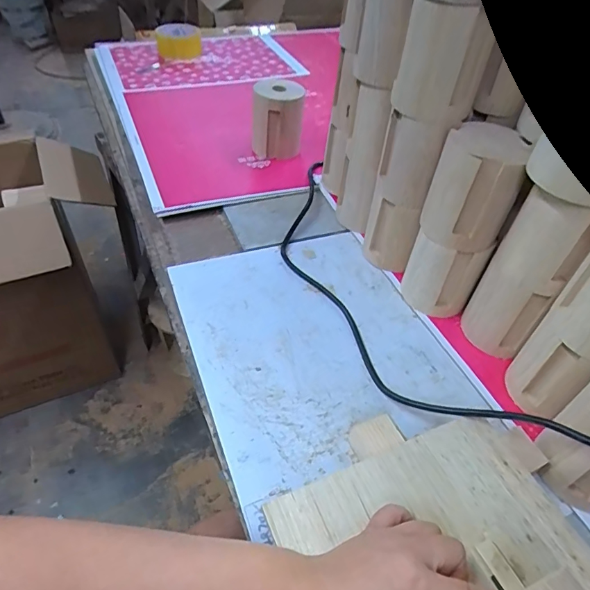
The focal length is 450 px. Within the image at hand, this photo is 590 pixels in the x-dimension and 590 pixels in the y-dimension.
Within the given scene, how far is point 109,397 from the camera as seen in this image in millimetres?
1198

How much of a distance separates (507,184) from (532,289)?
103mm

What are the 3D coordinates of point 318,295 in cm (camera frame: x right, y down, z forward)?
(2.9, 0.0, 53.9)

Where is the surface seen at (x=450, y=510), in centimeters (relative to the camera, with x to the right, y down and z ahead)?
(11.9, 16.4, 34.3)

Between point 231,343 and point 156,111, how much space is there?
1.650ft

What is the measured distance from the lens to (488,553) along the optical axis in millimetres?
312

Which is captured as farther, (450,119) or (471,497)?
(450,119)

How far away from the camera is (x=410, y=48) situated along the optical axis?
0.41 m

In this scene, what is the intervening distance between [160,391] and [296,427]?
0.88 metres

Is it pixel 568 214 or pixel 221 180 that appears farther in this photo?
pixel 221 180

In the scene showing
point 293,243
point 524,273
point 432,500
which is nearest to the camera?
point 432,500

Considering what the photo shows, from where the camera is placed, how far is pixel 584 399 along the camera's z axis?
1.169ft

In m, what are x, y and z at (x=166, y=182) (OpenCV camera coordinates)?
(-0.216, -0.188, 0.754)

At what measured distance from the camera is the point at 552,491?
1.284 feet

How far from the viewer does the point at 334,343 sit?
48.8 centimetres

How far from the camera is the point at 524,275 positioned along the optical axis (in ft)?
1.39

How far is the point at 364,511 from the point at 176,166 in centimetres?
62.4

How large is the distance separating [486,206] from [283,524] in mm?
325

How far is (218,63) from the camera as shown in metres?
1.09

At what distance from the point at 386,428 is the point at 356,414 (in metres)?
0.04

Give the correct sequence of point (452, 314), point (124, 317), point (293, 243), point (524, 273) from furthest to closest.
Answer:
point (124, 317) → point (293, 243) → point (452, 314) → point (524, 273)

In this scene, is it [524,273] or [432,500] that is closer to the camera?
[432,500]

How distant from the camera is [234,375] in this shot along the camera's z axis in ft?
1.47
